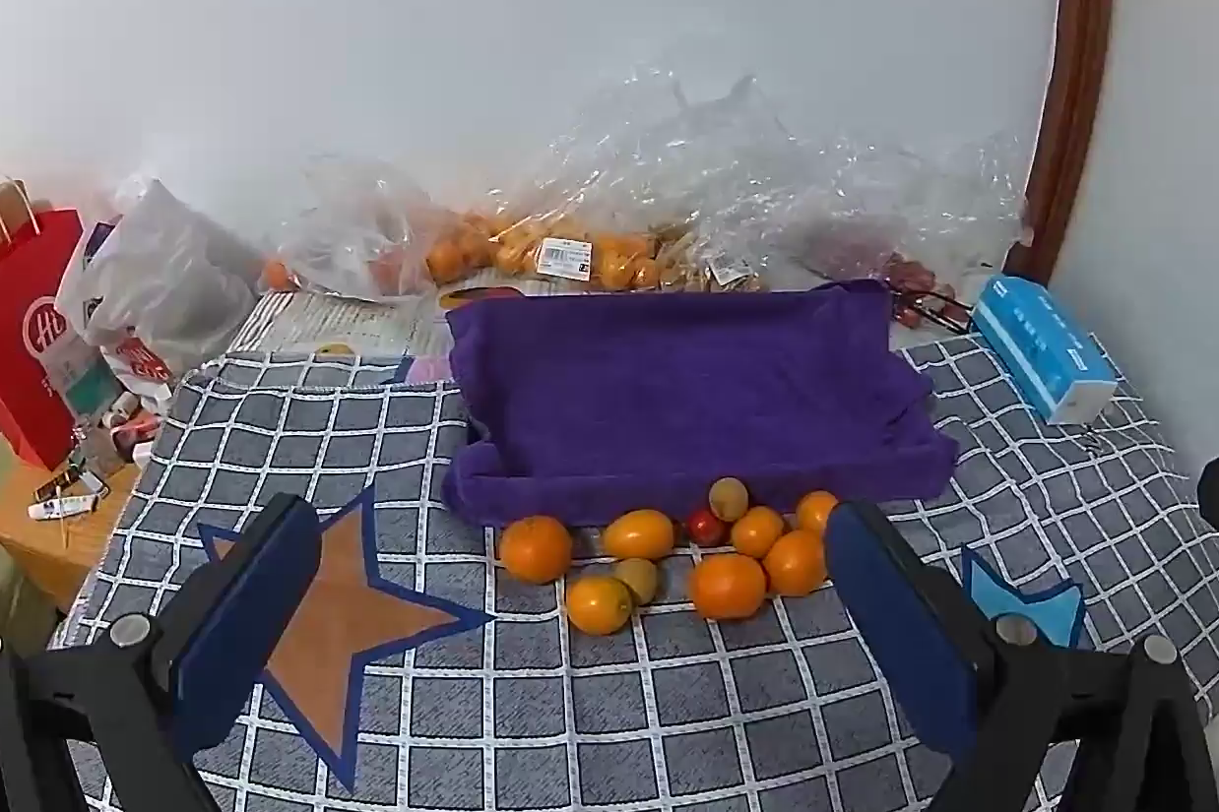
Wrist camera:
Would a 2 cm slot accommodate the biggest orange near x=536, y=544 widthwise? No
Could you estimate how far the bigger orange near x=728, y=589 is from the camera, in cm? Roughly 29.3 cm.
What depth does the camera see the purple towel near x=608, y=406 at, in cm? Maybe 45.2 cm.
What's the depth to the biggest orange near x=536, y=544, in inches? 12.7 in from the camera.
